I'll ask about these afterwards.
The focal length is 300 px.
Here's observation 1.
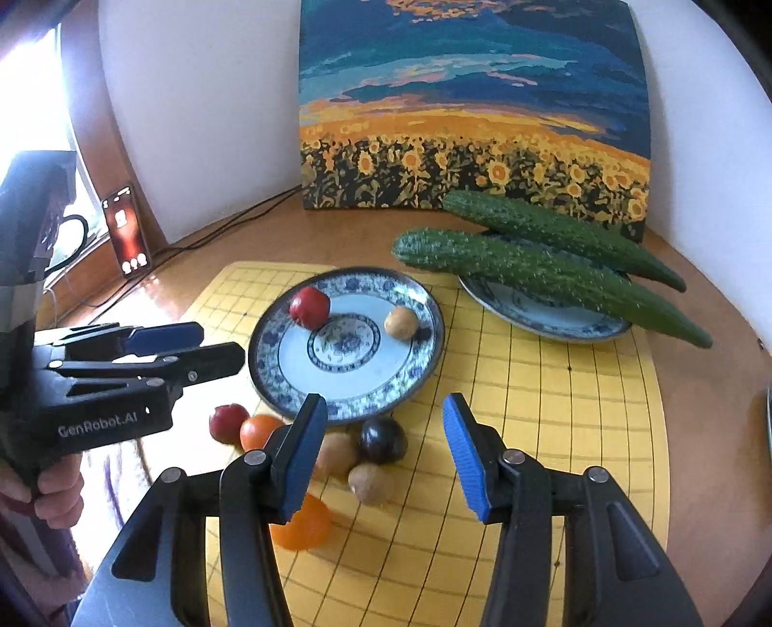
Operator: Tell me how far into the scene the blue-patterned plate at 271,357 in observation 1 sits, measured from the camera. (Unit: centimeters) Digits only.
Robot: 21.6
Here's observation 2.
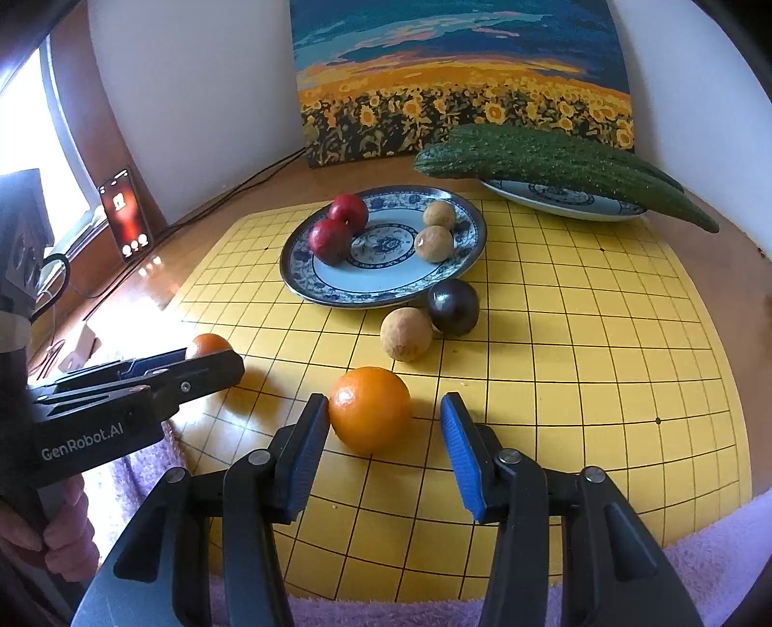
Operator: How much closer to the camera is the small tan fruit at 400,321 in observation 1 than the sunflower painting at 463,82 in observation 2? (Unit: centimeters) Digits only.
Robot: 8.2
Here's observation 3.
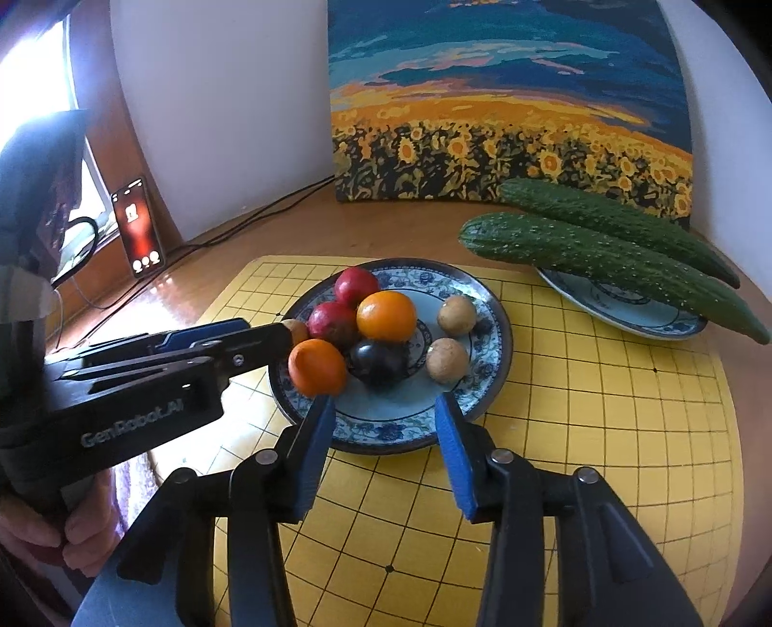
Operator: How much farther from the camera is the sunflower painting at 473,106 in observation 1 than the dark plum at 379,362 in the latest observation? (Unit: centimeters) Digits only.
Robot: 13.0
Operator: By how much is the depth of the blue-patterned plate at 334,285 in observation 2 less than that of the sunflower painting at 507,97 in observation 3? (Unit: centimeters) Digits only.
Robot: 5.5
